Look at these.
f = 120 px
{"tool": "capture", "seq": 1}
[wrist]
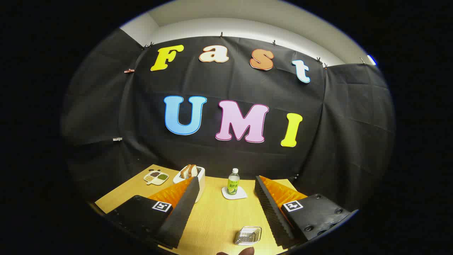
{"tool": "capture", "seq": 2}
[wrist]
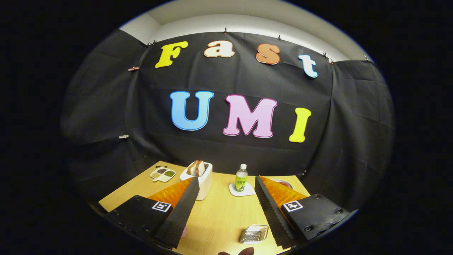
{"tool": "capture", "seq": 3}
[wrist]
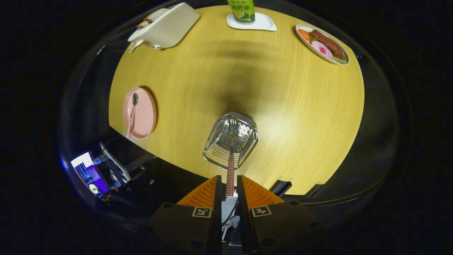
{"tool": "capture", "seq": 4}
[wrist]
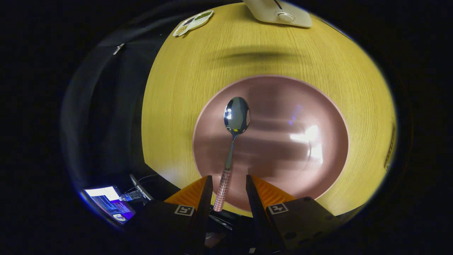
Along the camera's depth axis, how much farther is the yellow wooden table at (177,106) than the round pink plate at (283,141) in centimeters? approx. 9.2 cm
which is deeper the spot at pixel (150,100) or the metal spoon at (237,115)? the spot at pixel (150,100)
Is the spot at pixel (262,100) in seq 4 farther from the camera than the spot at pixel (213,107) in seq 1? no
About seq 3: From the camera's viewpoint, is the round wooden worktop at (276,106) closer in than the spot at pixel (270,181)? yes
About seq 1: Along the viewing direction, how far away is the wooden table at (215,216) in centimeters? approx. 40.3 cm
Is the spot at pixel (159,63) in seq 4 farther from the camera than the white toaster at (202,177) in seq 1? no
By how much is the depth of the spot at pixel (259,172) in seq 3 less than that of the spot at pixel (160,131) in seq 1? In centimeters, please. 47.1 cm
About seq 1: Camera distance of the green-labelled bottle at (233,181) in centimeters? approx. 55.6 cm
